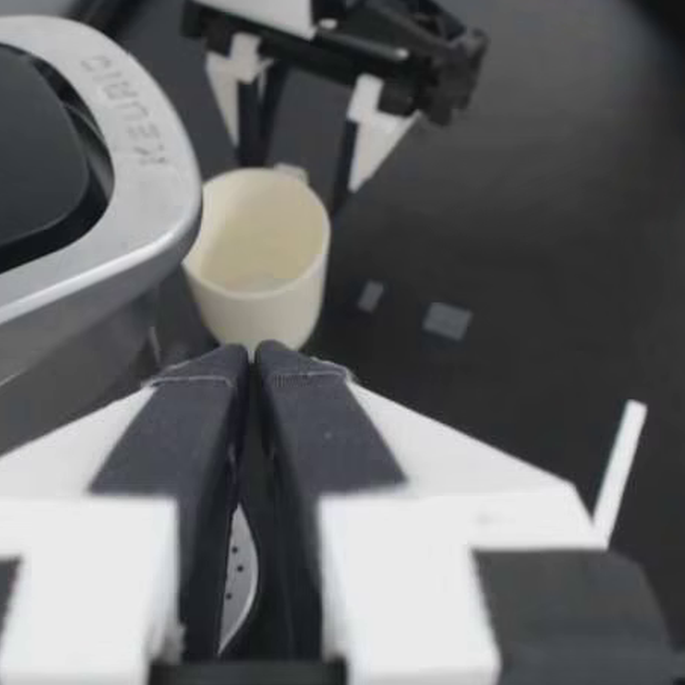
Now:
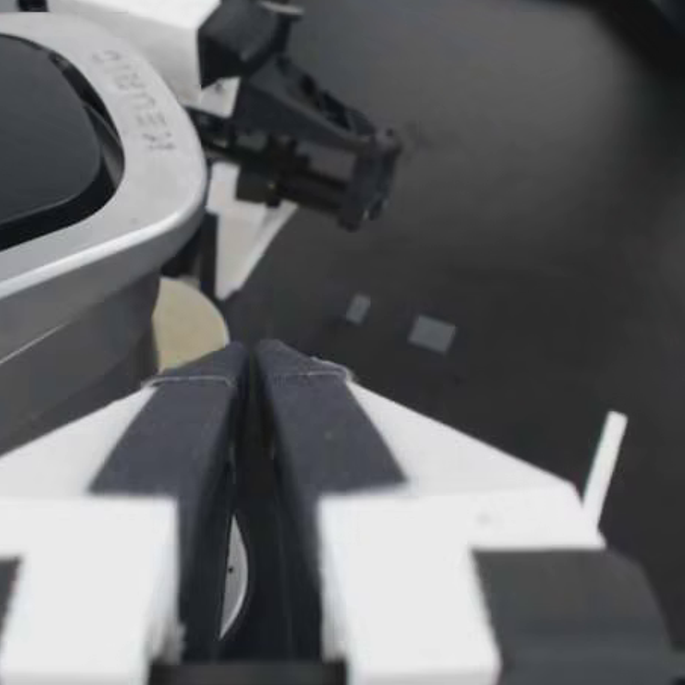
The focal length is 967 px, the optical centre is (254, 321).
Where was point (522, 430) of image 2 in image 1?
[539, 420]
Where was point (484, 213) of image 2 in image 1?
[500, 195]
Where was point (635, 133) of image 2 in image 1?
[657, 109]
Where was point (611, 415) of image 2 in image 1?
[630, 404]
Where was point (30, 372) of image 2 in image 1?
[21, 399]
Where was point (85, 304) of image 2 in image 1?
[75, 330]
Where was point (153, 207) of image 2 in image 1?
[144, 229]
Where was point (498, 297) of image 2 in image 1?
[514, 282]
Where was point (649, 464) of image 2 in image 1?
[669, 455]
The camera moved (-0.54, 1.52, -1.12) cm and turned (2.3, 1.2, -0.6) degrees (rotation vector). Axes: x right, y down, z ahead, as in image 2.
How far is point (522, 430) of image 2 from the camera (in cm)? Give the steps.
Match in image 1: (539, 420)
Lens distortion: small
Corrected for the turn = (539, 420) rotated by (-2.3, -1.2, 0.6) degrees = (517, 462)
Shift in y = 462 - 430 = 32 px
Pixels from centre = 462 - 321 = 141 px
Depth = (focal length * move down - pixels from centre * move ahead) / shift = (967 * 1.52 - 141 * (-1.12)) / 32 = (1469.84 - (-157.92)) / 32 = 1627.76 / 32 = 50.9 cm
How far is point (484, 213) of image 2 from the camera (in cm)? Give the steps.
Match in image 1: (500, 195)
Lens distortion: small
Corrected for the turn = (500, 195) rotated by (-2.3, -1.2, 0.6) degrees = (479, 237)
Shift in y = 237 - 213 = 24 px
Pixels from centre = 237 - 321 = -84 px
Depth = (focal length * move down - pixels from centre * move ahead) / shift = (967 * 1.52 - (-84) * (-1.12)) / 24 = (1469.84 - 94.08) / 24 = 1375.76 / 24 = 57.3 cm
